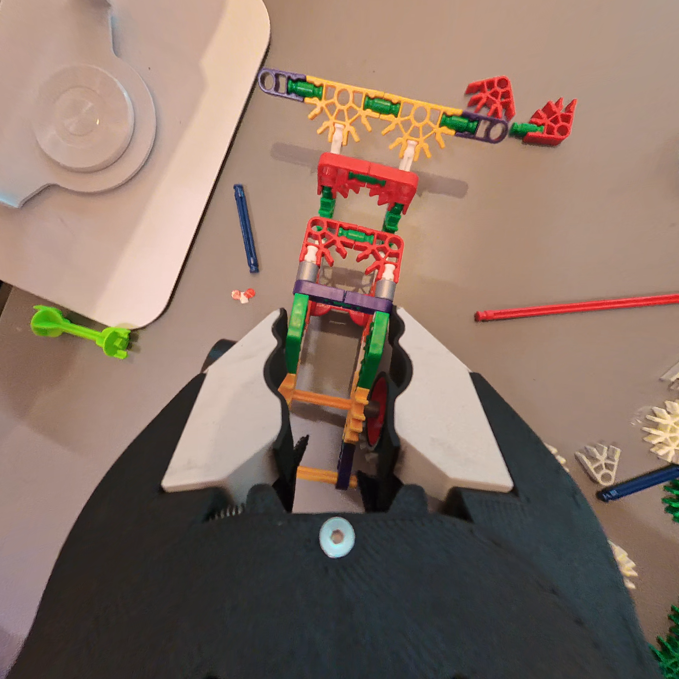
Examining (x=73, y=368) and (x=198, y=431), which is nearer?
(x=198, y=431)

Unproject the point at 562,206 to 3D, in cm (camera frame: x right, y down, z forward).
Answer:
(13.6, -8.1, 17.4)

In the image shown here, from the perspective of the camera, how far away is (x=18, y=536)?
0.194 metres

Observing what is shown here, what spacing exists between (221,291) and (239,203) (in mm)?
55

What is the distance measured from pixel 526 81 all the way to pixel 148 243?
0.830ft

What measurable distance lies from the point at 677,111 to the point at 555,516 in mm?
258

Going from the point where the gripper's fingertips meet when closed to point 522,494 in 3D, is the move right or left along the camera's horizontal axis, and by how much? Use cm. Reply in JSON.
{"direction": "right", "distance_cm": 3.8}

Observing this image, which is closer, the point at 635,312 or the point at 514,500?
the point at 514,500

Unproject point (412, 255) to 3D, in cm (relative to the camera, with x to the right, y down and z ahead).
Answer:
(4.6, -5.2, 17.9)

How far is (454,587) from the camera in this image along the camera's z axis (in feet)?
0.143

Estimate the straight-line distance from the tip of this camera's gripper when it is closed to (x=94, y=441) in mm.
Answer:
188

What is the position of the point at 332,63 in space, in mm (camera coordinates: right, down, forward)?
(-4, -171, 176)

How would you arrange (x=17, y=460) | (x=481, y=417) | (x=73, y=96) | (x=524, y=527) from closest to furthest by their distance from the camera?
(x=524, y=527) → (x=481, y=417) → (x=73, y=96) → (x=17, y=460)

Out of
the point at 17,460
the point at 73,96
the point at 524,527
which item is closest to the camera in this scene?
the point at 524,527

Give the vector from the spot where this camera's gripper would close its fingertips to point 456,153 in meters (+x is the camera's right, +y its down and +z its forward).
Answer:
(0.072, -0.099, 0.024)

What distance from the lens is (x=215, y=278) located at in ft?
0.604

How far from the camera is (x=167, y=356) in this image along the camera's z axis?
0.613 ft

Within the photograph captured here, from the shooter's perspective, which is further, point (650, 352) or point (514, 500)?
point (650, 352)

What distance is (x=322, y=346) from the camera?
0.183 meters

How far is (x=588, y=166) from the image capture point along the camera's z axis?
0.565 ft

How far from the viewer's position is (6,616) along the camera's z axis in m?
0.197

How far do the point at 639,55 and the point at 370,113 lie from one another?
6.93 inches

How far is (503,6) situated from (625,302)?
0.629 ft

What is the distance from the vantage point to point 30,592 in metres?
0.196

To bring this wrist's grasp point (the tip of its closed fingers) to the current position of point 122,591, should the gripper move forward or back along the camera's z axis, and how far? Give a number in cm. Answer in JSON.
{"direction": "back", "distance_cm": 10.8}

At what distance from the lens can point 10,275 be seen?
0.604 ft

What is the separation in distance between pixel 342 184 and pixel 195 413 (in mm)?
120
